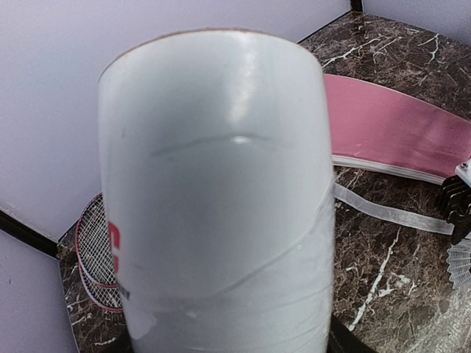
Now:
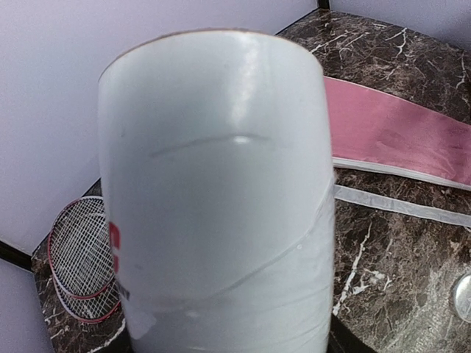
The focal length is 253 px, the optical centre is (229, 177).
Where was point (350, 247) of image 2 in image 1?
[379, 250]
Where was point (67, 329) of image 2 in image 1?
[89, 317]
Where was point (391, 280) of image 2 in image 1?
[416, 285]
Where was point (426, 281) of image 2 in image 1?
[449, 288]
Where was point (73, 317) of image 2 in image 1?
[97, 305]
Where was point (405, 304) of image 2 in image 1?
[428, 309]
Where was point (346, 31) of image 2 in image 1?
[379, 35]
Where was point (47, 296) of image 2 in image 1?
[71, 282]
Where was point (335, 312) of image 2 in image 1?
[360, 313]
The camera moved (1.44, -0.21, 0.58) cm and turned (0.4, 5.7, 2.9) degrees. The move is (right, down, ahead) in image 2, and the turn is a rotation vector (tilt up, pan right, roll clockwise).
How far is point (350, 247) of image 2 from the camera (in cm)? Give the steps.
Match in image 1: (379, 250)
Lens distortion: too large to triangulate
Depth by eye ≈ 28.0 cm
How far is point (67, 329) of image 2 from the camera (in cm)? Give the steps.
Match in image 1: (89, 317)
Lens distortion: too large to triangulate
Depth by eye ≈ 33.4 cm
